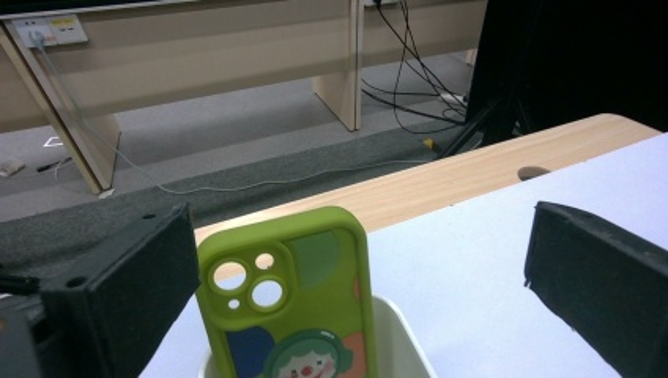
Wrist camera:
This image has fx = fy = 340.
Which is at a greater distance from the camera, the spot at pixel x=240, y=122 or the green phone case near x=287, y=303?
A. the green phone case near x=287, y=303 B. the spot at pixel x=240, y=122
B. the spot at pixel x=240, y=122
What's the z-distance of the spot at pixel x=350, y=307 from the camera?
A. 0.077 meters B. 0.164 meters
B. 0.164 meters
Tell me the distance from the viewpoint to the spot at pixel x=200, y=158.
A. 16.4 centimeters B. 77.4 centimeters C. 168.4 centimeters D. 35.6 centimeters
C. 168.4 centimeters
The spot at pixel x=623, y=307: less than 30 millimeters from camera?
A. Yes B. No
B. No
